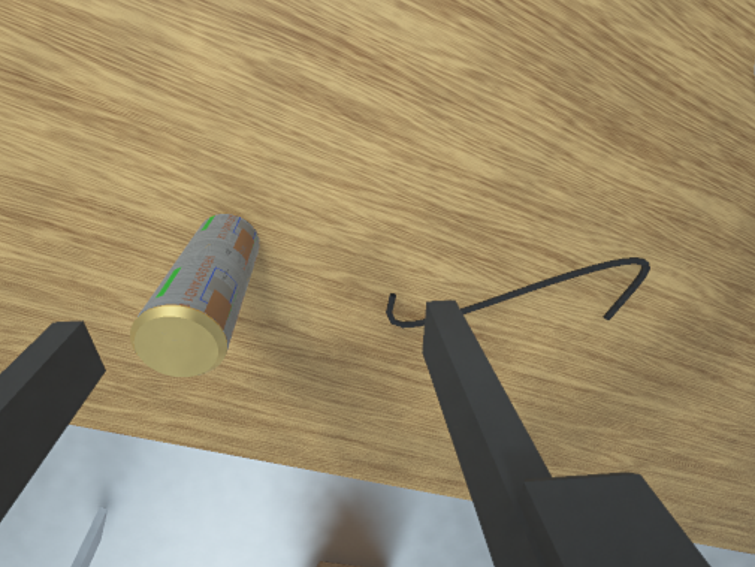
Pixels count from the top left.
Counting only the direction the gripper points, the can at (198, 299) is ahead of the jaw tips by 3.2 inches.
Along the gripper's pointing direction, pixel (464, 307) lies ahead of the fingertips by 8.0 inches.
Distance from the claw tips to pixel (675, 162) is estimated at 14.9 inches.
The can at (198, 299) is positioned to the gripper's left.
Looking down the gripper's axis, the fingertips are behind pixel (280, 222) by 8.0 inches.
